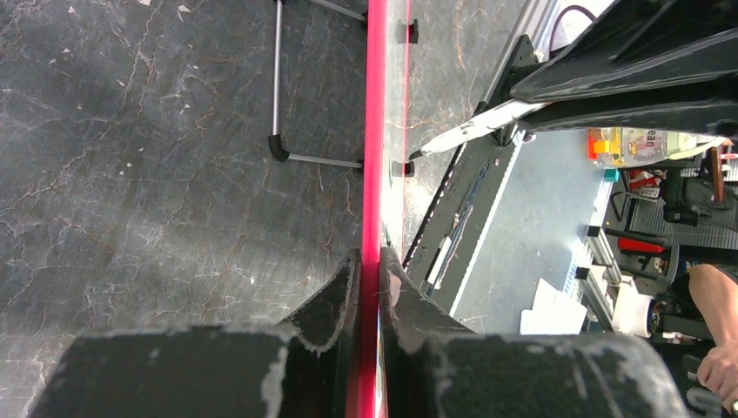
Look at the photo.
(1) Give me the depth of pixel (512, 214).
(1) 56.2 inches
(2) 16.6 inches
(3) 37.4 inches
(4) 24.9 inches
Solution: (4) 24.9 inches
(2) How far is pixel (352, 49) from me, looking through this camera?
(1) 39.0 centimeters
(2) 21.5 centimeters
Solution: (1) 39.0 centimeters
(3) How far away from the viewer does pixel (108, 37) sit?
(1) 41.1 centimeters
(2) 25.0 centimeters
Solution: (2) 25.0 centimeters
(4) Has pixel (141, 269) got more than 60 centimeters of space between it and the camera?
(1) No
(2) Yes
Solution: (1) No
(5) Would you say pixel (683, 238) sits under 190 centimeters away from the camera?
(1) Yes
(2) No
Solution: (2) No
